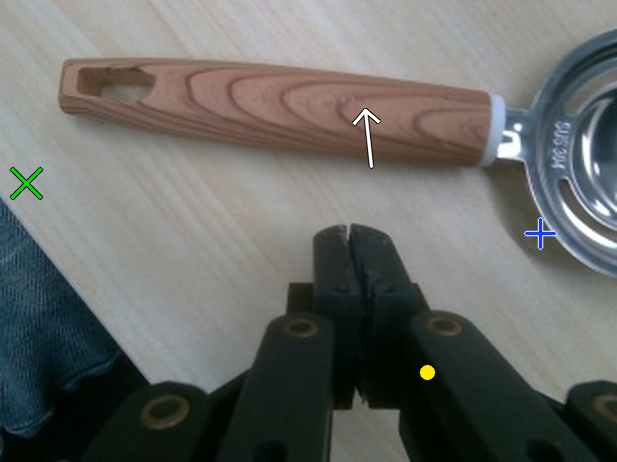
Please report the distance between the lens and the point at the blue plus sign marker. 13.4 cm
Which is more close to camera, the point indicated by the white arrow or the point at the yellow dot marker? the point at the yellow dot marker
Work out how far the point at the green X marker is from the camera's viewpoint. 13.5 cm
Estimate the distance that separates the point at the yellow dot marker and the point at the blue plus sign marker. 9.4 cm
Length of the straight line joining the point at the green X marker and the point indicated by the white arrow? 11.0 cm
